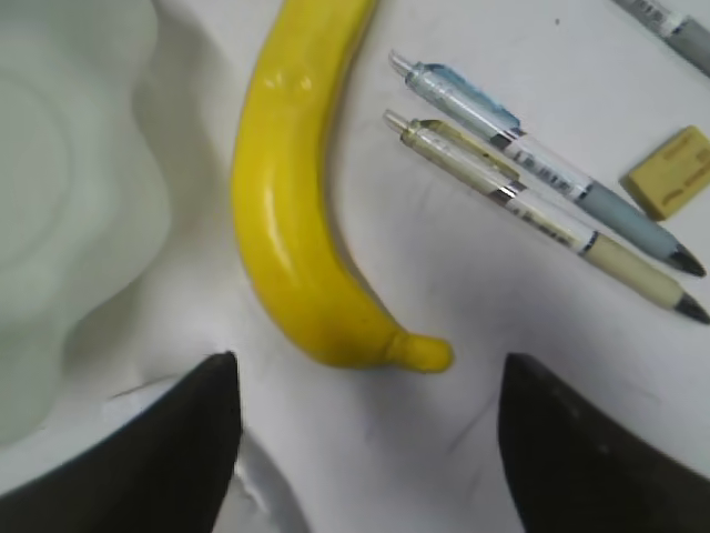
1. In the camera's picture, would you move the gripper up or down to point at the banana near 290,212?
Up.
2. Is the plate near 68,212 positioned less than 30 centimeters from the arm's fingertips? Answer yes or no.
Yes.
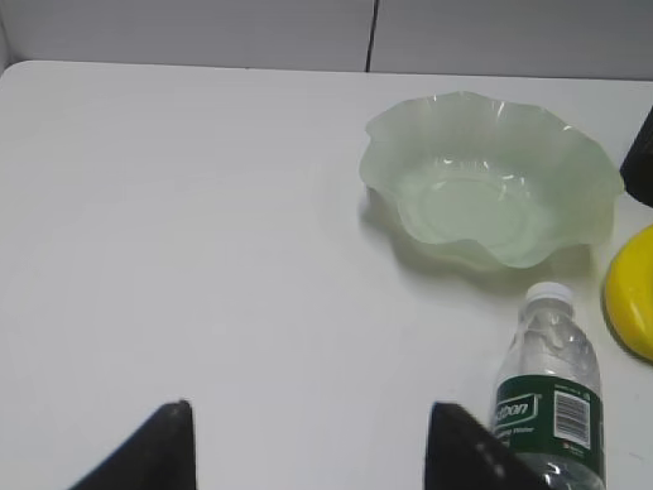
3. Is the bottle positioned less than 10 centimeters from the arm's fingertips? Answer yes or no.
No.
